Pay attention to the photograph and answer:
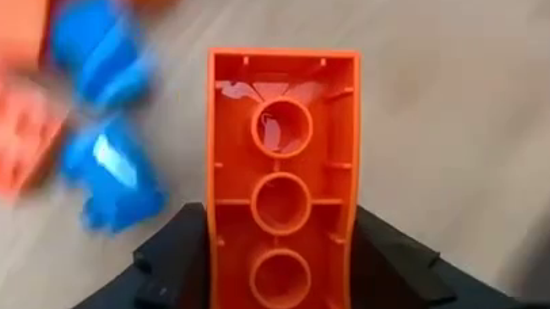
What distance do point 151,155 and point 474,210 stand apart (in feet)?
0.435

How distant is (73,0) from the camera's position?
13.1 cm

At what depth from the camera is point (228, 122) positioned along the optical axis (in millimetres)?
99

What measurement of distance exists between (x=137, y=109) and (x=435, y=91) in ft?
0.395

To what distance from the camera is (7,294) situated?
14.7 cm

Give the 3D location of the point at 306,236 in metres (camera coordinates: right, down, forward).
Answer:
(0.007, 0.019, 0.102)

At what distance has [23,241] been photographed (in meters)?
0.149

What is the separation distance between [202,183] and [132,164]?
0.038 meters

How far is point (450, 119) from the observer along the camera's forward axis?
188 mm

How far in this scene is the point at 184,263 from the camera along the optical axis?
72 mm

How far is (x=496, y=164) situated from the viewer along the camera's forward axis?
0.192 metres

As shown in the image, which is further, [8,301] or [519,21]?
[519,21]

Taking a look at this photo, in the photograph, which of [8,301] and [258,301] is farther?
[8,301]

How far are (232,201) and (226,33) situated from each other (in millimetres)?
96

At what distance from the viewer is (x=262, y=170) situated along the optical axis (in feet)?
0.327

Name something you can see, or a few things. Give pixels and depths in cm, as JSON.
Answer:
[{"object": "orange block", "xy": [283, 199], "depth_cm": 10.1}]

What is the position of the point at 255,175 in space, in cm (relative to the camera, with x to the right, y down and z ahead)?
(-0.5, 0.5, 9.9)

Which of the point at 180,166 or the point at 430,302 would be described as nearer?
the point at 430,302
